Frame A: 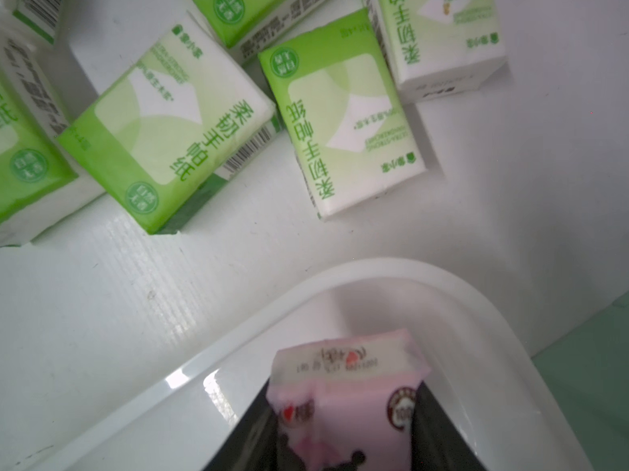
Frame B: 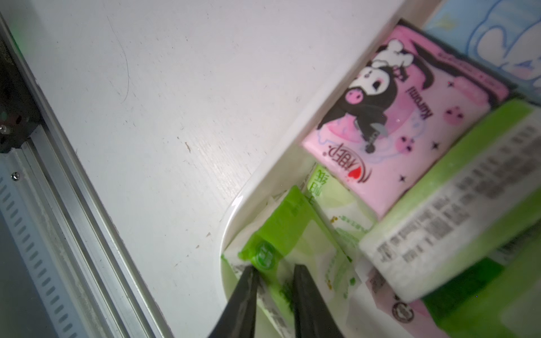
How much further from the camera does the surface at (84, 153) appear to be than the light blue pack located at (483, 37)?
0.128 meters
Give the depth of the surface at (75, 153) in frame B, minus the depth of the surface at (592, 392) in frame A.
0.096 meters
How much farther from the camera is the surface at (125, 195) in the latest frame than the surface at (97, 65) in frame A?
0.050 meters
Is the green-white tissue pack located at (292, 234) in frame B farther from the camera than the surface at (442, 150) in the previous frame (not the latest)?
No
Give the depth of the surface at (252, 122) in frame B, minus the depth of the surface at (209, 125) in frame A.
0.042 meters
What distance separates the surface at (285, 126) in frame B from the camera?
0.156 meters
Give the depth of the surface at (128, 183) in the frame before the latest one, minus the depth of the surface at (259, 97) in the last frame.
-0.040 meters
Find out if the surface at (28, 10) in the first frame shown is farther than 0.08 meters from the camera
Yes
